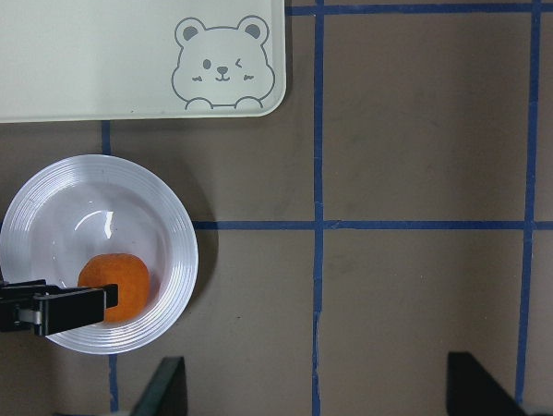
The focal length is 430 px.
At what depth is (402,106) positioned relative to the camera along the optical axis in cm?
47.9

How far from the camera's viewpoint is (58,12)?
48.5 centimetres

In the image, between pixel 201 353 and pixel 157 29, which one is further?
pixel 201 353

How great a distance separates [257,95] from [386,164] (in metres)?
0.165

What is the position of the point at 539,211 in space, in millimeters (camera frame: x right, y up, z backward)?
(298, -4, -482)

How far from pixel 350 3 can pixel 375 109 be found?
0.119 meters

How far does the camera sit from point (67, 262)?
1.651 feet

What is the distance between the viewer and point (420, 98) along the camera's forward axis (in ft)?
1.567

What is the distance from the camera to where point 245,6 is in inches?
18.72

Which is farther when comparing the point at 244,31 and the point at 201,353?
the point at 201,353

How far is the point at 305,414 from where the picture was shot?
514 mm

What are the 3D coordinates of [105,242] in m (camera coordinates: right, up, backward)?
(-0.199, -0.040, -0.502)

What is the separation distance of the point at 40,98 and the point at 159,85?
0.139 metres

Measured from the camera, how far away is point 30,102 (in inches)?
19.48

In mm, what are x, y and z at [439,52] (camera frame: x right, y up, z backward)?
(181, 172, -473)

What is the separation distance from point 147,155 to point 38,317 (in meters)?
0.226

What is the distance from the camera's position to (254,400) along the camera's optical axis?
51.5cm

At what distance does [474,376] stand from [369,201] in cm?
37.1

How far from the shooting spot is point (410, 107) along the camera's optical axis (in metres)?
0.479

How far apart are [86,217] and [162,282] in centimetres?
11.7
